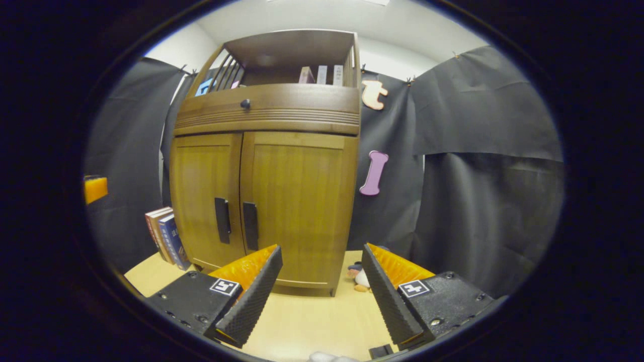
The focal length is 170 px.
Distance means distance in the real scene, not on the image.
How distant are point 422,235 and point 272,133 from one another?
3.306 ft

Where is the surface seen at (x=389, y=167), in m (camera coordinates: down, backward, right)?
(-0.125, -0.967, 0.428)

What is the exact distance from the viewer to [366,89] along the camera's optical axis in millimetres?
883

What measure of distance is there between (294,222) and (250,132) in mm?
276

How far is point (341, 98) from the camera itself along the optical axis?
1.145 feet

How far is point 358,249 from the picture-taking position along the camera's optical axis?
3.396 feet

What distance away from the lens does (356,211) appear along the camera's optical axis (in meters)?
1.002

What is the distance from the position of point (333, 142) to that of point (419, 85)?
106.6 centimetres

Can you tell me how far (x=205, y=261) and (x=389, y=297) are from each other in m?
0.614

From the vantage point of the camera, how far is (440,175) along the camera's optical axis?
0.699 m

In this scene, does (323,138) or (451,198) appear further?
(451,198)

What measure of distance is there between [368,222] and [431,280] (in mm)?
1003

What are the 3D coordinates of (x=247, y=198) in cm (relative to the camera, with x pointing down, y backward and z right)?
(3.9, -37.1, -18.8)

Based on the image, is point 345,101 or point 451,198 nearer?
point 345,101

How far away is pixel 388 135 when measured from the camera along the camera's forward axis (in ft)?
3.076

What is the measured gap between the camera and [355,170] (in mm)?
368

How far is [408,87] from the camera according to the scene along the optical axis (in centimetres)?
90.5

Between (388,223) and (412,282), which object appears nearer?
(412,282)

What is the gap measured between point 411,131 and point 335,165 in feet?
2.944

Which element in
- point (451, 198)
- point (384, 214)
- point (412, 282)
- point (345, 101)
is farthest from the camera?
point (384, 214)

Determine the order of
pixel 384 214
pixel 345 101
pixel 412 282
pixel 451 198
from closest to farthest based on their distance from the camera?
pixel 412 282 < pixel 345 101 < pixel 451 198 < pixel 384 214

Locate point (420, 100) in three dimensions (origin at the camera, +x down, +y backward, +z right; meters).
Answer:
(-0.663, -0.813, 0.676)

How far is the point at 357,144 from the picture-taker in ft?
1.177
